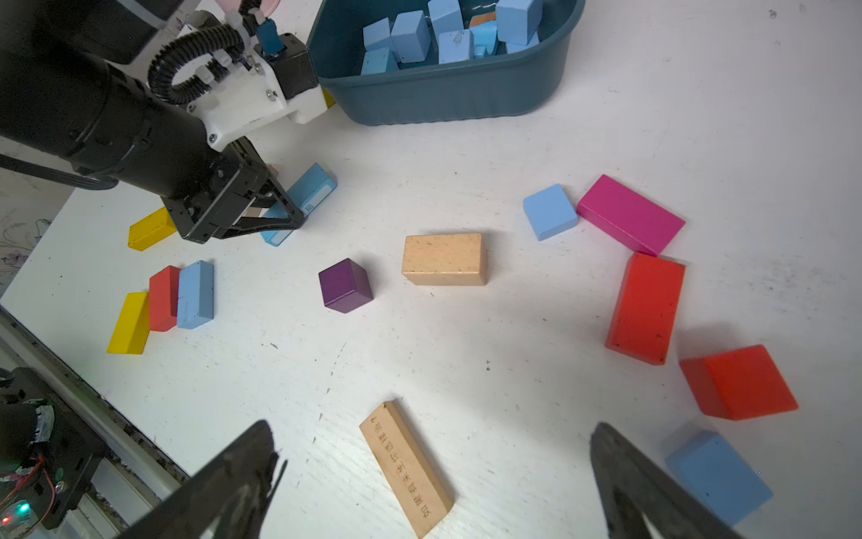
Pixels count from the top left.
<question>Before I go further, how long is the light-blue brick seen at (195, 306)? Spell it out.</question>
<answer>six centimetres</answer>
<question>What gripper opening do I need for the light-blue brick seen at (195, 306)? Spell it out.</question>
<answer>three centimetres</answer>
